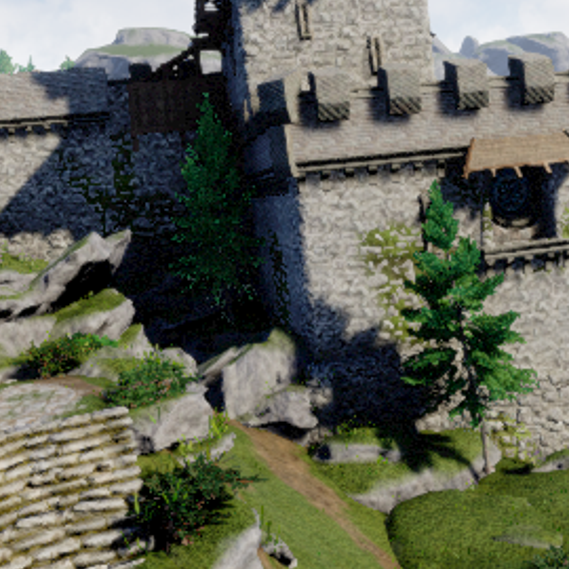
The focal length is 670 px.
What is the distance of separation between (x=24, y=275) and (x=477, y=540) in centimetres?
1918

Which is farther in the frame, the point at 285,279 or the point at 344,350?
the point at 285,279

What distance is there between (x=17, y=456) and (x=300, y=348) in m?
14.8

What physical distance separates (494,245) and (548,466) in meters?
8.73

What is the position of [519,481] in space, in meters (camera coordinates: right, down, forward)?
(8.53, 6.91, 25.81)

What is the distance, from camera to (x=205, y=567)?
13442 mm

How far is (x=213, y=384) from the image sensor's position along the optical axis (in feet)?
96.5

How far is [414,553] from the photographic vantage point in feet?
72.1

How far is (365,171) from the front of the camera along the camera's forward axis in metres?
27.7

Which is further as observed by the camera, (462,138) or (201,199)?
(201,199)

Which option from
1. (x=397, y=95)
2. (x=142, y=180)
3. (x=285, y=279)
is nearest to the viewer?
(x=397, y=95)

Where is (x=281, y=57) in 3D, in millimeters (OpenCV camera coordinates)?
(-130, -11213, 31813)

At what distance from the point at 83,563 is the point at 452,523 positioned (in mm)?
13478

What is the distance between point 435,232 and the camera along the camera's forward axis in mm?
24801

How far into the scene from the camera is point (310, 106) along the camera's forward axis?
87.1ft

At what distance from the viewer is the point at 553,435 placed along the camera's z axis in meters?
29.6

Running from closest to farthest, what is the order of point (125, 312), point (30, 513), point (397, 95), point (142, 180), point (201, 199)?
point (30, 513) → point (397, 95) → point (125, 312) → point (201, 199) → point (142, 180)

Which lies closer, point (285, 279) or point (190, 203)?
point (285, 279)

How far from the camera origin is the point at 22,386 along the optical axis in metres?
19.9

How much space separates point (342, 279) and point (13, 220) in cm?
2068

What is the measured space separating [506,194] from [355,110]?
8140 millimetres

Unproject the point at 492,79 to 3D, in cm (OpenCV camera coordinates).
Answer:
(886, -883, 2775)

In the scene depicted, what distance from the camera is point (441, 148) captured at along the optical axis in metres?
27.6
